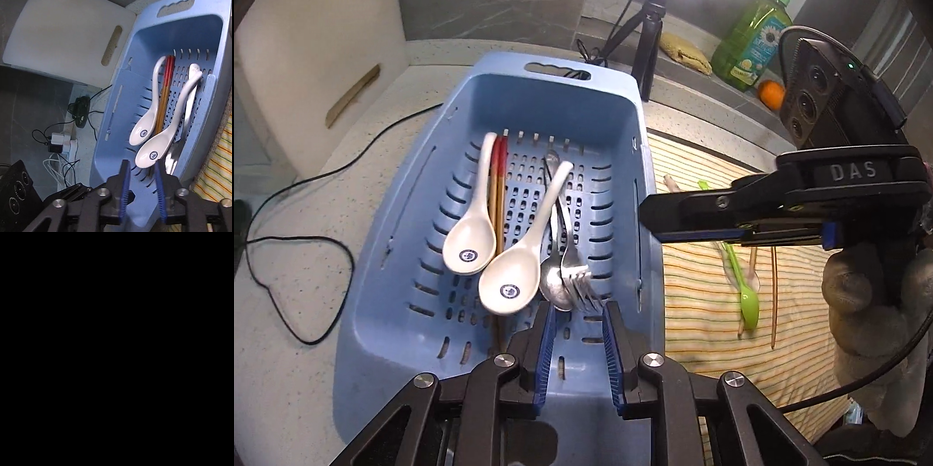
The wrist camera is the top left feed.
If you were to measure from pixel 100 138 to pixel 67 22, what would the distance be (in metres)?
0.344

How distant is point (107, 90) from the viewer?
455 millimetres

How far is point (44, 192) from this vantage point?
707 millimetres

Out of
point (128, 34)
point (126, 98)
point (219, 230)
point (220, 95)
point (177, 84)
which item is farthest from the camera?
point (128, 34)

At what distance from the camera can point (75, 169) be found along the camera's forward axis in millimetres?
603

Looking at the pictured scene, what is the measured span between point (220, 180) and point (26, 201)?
0.220 meters

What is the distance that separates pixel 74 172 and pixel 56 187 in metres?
0.259

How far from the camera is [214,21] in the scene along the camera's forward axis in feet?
0.362

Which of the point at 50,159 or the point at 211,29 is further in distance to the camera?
the point at 50,159

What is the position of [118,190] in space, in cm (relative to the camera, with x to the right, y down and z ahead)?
(0.0, 4.5, 8.3)

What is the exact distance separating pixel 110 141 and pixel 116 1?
42.6cm

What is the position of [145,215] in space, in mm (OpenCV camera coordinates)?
(33, 127, 155)

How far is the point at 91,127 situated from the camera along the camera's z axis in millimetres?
512

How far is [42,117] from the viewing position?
642 mm

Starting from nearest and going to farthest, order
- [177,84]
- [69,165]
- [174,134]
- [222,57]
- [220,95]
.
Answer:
[222,57] < [220,95] < [174,134] < [177,84] < [69,165]

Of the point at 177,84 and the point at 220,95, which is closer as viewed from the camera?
the point at 220,95

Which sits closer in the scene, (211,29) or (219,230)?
(219,230)

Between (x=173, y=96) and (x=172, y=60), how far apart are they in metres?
0.067

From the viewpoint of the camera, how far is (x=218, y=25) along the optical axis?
11.1 cm

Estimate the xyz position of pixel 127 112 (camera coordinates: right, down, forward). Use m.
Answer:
(0.021, -0.007, 0.272)

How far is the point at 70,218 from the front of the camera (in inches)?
2.51

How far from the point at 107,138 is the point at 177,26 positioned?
0.219 m

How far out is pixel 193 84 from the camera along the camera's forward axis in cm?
17.2
